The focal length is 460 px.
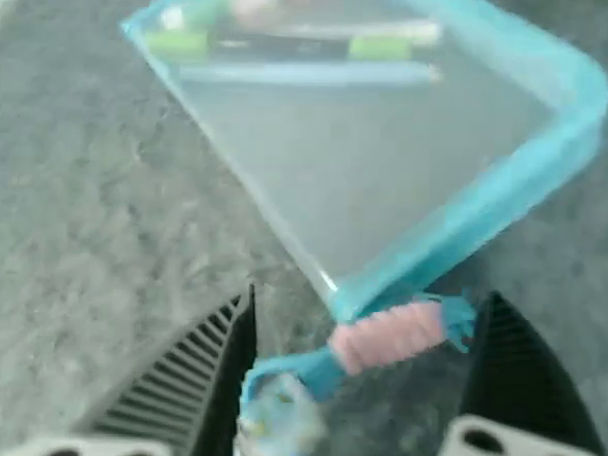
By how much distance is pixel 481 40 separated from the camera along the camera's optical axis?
7.18 inches

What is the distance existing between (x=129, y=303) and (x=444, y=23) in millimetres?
179

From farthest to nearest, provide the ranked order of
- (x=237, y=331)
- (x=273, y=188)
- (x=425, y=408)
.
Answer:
(x=273, y=188), (x=425, y=408), (x=237, y=331)

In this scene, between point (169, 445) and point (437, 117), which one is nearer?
point (169, 445)

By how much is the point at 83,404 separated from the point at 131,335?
3.4 cm

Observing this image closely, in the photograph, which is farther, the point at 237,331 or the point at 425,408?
the point at 425,408

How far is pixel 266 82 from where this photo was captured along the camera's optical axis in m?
0.214

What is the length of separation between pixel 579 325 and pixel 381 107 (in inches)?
4.15

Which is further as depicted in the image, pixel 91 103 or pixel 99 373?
pixel 91 103

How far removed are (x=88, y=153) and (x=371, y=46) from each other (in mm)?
153

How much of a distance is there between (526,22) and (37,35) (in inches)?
11.30

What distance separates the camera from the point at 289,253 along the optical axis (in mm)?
185

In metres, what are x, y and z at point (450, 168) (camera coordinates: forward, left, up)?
(0.172, -0.054, 0.022)

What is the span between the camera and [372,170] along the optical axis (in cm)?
18.2

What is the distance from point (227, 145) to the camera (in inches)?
8.26

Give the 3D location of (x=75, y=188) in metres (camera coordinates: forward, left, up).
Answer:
(0.237, 0.118, 0.020)

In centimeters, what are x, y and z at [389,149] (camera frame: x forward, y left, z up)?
(18.3, -3.4, 3.1)

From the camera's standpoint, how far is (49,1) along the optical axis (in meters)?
0.303

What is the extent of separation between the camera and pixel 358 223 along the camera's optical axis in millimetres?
176

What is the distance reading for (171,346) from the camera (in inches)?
3.91

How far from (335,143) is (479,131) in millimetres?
55

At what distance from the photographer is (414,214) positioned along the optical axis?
17.0cm

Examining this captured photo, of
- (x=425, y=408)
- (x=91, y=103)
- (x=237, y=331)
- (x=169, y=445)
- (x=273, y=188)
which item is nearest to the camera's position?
(x=169, y=445)
